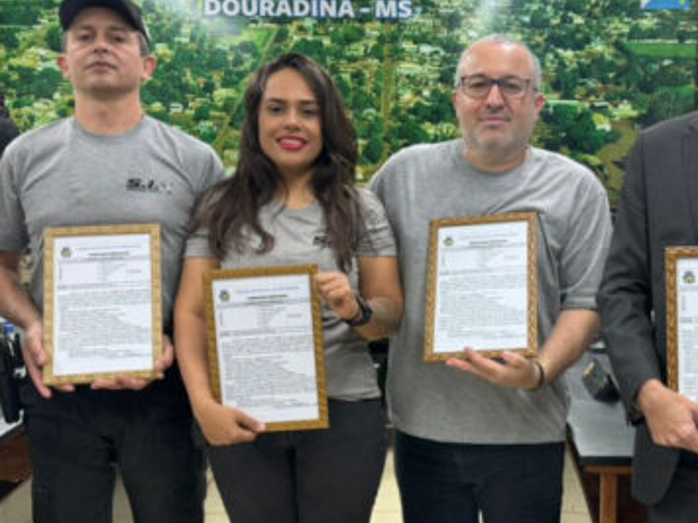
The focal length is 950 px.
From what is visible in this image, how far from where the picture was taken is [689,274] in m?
1.60

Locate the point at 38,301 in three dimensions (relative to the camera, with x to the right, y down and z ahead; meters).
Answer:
(-0.69, 0.09, 2.19)

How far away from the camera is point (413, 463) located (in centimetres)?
209

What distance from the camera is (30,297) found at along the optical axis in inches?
89.0

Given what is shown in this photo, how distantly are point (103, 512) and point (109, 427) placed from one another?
0.21 m

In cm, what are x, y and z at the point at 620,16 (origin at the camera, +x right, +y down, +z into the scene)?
(213, -192, 733)

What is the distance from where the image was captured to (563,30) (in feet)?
24.2

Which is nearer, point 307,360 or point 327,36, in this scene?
point 307,360

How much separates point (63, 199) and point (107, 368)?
38 centimetres

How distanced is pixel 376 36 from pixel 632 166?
5.97 m

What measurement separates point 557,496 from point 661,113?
5.96 m

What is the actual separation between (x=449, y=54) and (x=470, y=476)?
5905 millimetres

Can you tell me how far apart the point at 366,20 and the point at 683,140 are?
6.06 meters

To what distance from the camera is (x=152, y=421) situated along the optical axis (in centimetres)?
208

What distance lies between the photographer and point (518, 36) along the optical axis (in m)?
7.42

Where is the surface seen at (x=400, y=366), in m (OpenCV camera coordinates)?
(0.11, 0.23, 2.09)

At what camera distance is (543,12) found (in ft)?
24.3

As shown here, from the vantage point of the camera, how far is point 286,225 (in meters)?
1.97

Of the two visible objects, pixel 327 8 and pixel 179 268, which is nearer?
pixel 179 268

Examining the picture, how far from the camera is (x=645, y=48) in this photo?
733cm

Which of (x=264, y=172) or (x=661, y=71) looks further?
(x=661, y=71)
